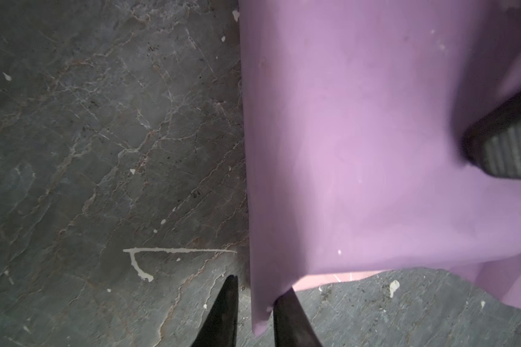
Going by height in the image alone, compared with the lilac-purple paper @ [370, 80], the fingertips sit lower.
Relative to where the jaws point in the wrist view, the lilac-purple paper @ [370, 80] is 84 mm up.
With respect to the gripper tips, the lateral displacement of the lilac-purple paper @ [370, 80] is 33 mm to the right.
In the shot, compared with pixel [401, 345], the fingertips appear higher.
